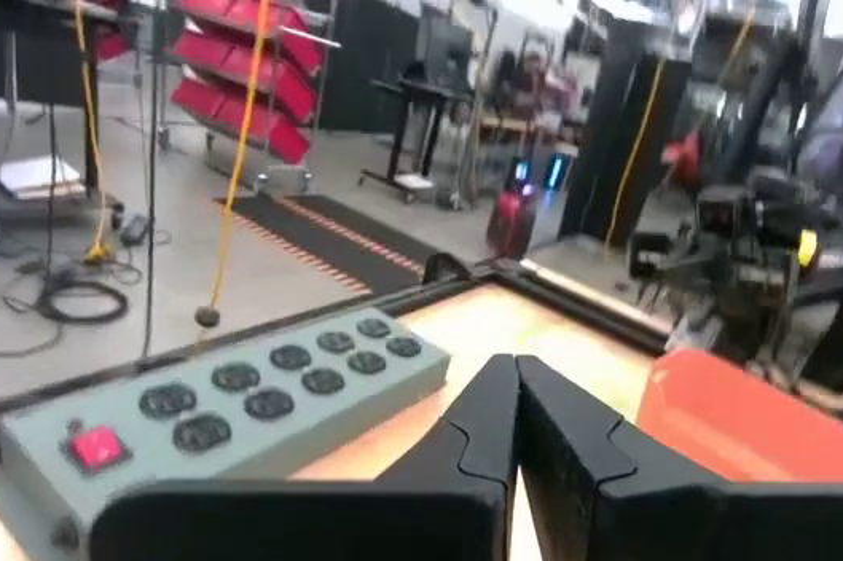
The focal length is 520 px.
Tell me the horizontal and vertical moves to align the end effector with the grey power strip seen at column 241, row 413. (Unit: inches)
6.5 to the left; 5.7 down

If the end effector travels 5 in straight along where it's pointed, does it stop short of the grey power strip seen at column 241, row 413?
yes

